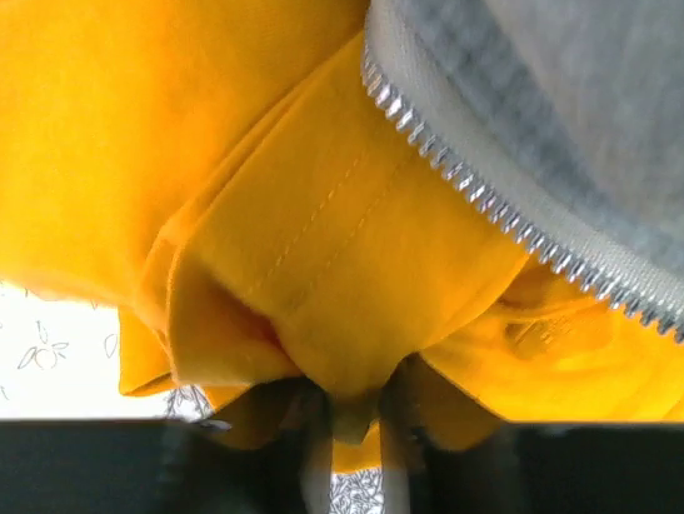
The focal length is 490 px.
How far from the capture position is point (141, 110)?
10.3 centimetres

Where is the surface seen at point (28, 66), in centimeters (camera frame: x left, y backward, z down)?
(6.5, -10.5, -3.9)

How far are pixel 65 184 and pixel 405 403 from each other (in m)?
0.086

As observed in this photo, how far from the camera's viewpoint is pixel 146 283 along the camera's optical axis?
108mm

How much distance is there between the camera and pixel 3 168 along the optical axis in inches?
4.37

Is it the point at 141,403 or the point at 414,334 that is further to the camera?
the point at 141,403

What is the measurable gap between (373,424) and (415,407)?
0.033 m

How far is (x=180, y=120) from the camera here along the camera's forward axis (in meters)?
0.103

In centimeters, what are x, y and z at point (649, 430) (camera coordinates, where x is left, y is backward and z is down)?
(-2.1, -3.2, 1.2)

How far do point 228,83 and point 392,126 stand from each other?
0.034 metres

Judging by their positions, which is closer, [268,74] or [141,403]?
[268,74]

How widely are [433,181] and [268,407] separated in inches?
2.07

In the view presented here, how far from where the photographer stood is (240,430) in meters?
0.069

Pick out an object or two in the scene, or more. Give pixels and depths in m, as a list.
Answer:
- orange cloth (223, 169): 0.101 m

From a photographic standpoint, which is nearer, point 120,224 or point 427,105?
point 427,105

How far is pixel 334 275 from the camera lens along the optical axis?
9.5cm

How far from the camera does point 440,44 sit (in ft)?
0.268

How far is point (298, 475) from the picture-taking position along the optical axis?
0.061m
